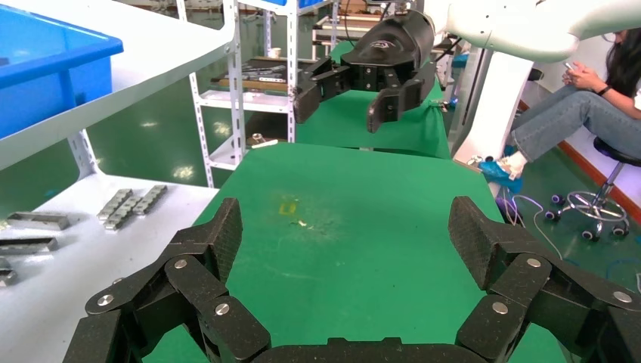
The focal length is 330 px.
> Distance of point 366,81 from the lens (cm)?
About 35.1 cm.
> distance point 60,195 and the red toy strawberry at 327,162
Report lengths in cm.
Red toy strawberry not visible.
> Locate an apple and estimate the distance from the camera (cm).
Not in this picture.
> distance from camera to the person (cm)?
About 159.4 cm.
